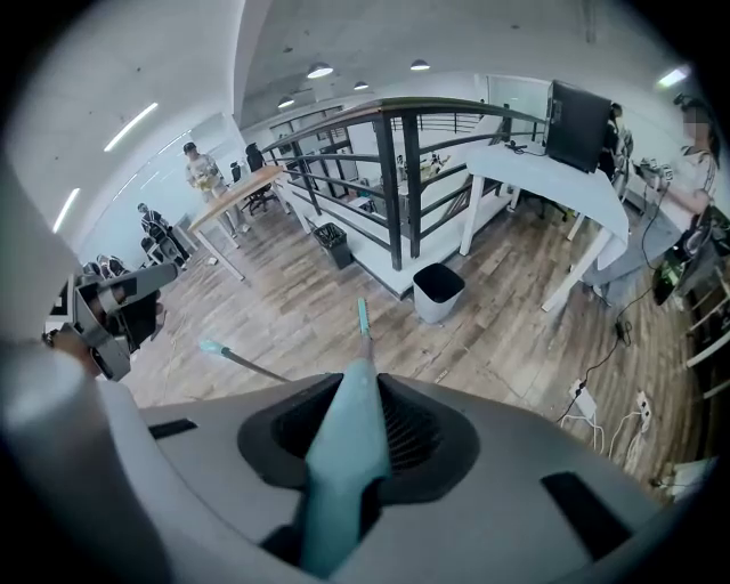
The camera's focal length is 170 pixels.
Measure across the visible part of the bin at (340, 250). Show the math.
Real size ≈ 36.1 cm
Edges: (323, 226), (350, 261)
Size in pixels = sqrt((350 - 323)^2 + (261 - 226)^2) = 44 px
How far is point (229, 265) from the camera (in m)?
1.488
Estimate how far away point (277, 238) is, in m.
1.970
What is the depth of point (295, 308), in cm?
125.4
